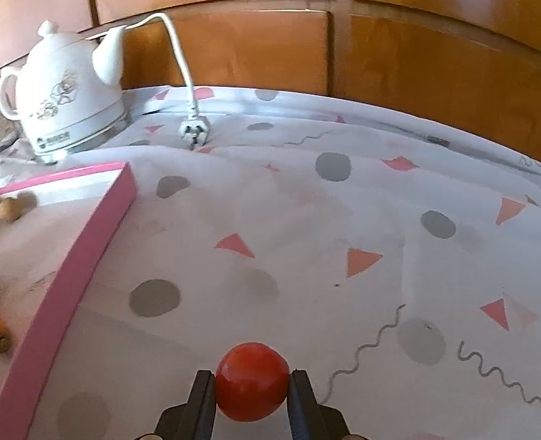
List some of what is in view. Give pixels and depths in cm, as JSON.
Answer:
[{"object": "tray", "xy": [72, 282], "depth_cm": 16.8}, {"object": "red tomato", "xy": [252, 381], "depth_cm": 10.4}, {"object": "spotted tablecloth", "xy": [446, 265], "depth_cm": 20.8}]

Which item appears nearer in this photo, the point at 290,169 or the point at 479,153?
the point at 290,169

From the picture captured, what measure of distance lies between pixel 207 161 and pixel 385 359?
0.706ft

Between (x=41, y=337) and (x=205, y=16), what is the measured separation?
1.406 ft

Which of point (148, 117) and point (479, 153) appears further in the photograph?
point (148, 117)

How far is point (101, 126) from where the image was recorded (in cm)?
38.9

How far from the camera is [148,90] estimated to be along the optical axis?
0.459 meters

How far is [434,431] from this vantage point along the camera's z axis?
119mm

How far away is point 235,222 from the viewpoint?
0.760 feet

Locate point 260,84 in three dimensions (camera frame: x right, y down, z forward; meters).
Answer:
(-0.011, -0.187, 0.430)

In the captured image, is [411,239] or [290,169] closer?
[411,239]

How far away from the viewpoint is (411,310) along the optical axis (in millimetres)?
179

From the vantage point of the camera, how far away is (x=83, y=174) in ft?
0.866

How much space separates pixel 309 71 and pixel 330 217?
248 mm

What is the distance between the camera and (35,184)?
0.874ft

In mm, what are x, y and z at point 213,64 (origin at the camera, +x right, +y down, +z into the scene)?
(-75, -225, 433)

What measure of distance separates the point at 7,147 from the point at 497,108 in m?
0.796

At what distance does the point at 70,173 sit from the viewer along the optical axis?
0.264 metres
